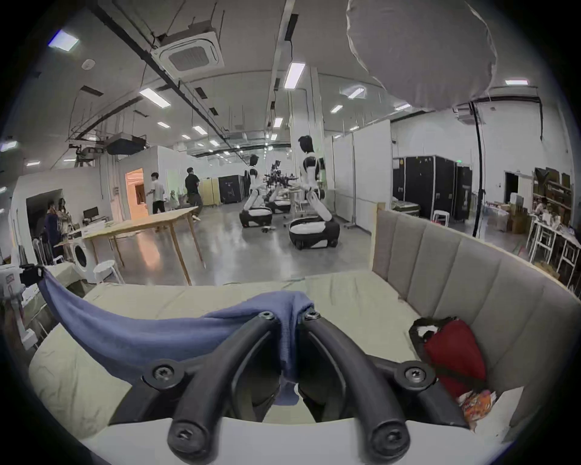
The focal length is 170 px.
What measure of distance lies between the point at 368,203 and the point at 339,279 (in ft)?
7.11

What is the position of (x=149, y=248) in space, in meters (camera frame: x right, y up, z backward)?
(-3.078, -0.332, -2.930)

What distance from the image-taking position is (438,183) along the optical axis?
2.45 metres

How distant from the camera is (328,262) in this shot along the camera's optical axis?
1969mm

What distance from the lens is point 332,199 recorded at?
4.22 meters

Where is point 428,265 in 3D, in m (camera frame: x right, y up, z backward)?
(0.480, -0.115, -0.465)

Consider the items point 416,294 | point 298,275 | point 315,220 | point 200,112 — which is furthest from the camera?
point 200,112

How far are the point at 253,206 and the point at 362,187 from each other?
243.9 centimetres

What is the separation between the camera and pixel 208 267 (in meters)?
2.08

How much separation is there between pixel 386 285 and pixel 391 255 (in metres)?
0.14

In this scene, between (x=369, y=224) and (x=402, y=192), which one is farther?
(x=402, y=192)

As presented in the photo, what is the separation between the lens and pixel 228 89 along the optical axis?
488.5 cm

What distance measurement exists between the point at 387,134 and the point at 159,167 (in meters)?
7.15

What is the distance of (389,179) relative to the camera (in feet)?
6.54

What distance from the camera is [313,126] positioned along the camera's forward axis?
16.345 ft

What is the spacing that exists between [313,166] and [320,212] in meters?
0.63

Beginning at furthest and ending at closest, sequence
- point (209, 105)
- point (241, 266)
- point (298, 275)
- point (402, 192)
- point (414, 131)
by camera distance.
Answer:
point (209, 105) > point (414, 131) > point (402, 192) > point (241, 266) > point (298, 275)

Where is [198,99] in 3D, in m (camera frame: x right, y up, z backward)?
(-3.906, 5.685, -5.192)

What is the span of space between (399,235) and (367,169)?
224.4 cm

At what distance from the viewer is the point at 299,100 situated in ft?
15.25

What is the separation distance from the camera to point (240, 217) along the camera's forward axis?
3561 mm

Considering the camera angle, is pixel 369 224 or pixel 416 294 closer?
pixel 416 294

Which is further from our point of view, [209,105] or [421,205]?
[209,105]
